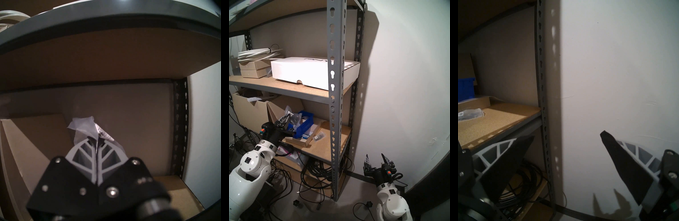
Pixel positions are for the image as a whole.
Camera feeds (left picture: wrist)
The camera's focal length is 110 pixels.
<question>Between the spot at pixel (106, 86) and the spot at pixel (177, 91), what's the distance in mm? Format: JSON</question>
<answer>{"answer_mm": 260}</answer>
<question>In this photo, does the spot at pixel (71, 70) lie less than 100 millimeters from the point the shot was taken from? Format: JSON</question>
<answer>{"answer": false}</answer>
<question>From the camera, how far is the spot at pixel (106, 86) in mm? Format: JSON</question>
<answer>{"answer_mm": 409}</answer>
<question>From where this photo was taken, how far away is the spot at pixel (20, 174) in mm? Format: JSON</question>
<answer>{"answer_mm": 148}</answer>
<question>What is the depth value of the spot at pixel (50, 34) in mm? Format: JSON</question>
<answer>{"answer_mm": 104}</answer>
<question>What is the distance between the spot at pixel (111, 131) and the spot at pixel (71, 70), measured point to point in mm? Format: JSON</question>
<answer>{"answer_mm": 267}</answer>
<question>Depth-wise, how much farther is the spot at pixel (111, 131) than the spot at pixel (144, 12) in mm? Format: JSON</question>
<answer>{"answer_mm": 330}</answer>
